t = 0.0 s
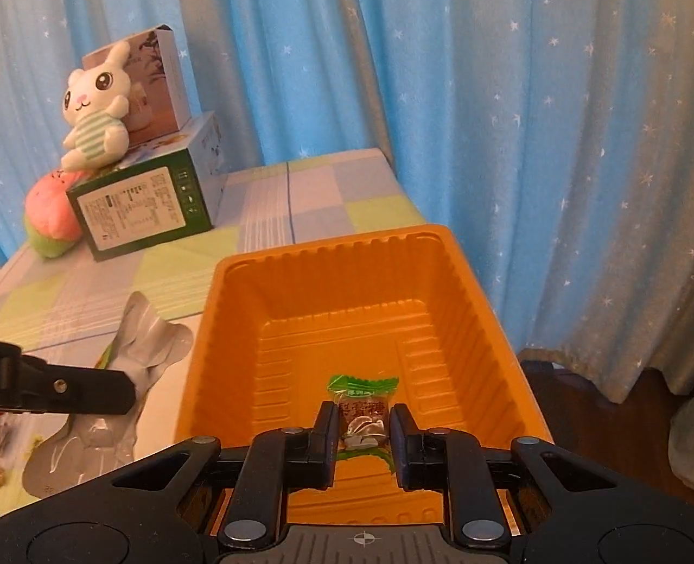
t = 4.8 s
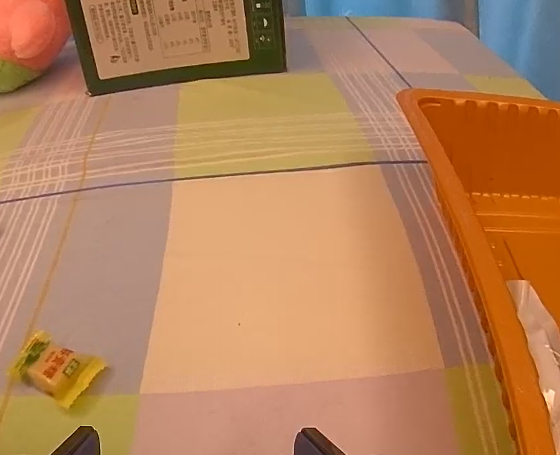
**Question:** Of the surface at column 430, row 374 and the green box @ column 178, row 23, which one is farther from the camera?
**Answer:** green box @ column 178, row 23

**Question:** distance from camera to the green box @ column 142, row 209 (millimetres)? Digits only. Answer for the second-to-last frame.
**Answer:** 527

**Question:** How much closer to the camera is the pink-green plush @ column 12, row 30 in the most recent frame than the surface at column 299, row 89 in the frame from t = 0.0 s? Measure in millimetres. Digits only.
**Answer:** 317

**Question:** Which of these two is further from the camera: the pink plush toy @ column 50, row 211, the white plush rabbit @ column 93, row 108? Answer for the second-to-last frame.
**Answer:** pink plush toy

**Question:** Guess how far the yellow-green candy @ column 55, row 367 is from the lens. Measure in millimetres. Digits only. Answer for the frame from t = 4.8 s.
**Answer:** 219

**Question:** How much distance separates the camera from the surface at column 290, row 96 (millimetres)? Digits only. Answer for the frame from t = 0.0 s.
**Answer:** 795

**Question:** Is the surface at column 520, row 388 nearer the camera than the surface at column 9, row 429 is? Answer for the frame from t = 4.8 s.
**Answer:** Yep

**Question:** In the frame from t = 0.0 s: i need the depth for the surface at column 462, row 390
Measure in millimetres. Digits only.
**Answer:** 288

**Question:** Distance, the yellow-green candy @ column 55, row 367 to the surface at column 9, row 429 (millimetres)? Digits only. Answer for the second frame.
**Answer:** 40

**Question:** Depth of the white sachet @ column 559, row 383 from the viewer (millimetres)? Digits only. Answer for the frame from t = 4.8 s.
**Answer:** 189

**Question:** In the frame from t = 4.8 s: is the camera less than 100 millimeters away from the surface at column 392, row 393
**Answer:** Nope

